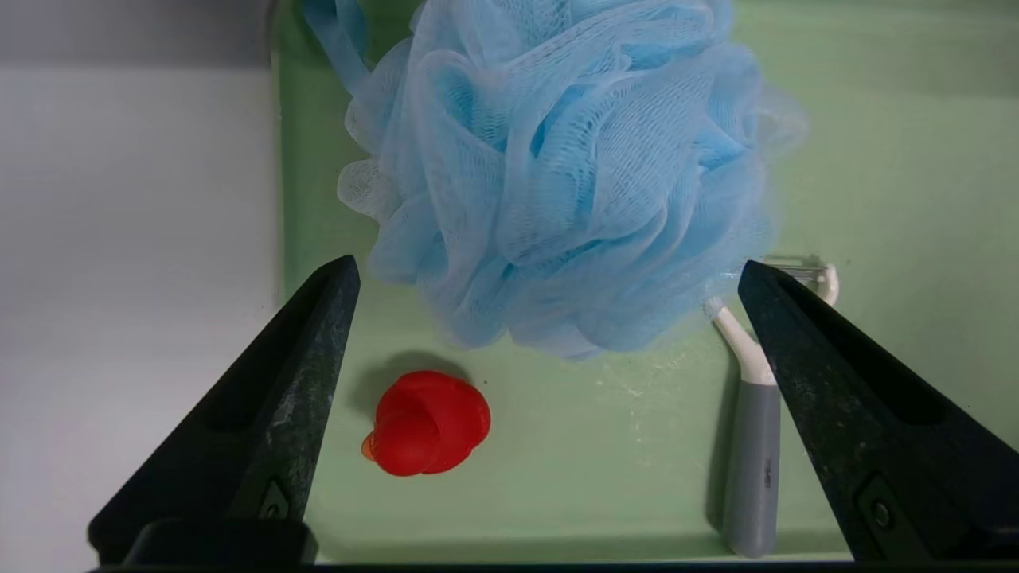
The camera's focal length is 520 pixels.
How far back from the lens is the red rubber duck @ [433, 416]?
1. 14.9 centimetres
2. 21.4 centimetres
2

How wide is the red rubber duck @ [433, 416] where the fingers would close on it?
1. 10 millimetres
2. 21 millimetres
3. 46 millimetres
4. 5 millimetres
3

